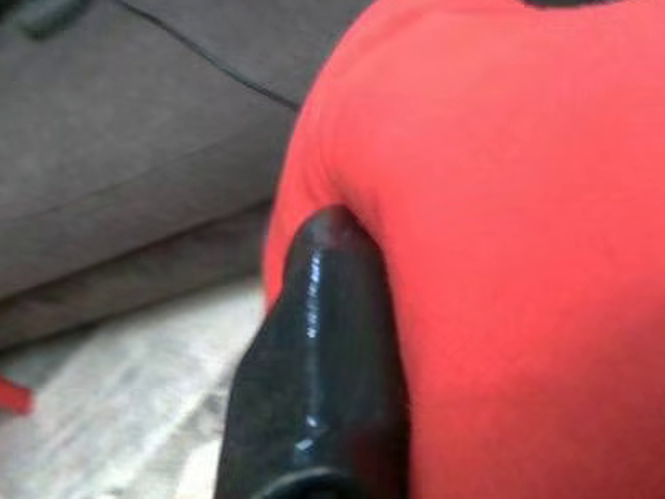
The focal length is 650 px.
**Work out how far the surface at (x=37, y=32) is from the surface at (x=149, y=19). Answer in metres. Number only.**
0.164

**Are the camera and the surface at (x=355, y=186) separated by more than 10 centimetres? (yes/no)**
no

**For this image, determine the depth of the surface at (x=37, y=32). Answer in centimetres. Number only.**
76.7

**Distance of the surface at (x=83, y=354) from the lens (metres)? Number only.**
1.007

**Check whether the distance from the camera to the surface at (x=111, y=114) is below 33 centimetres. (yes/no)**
no

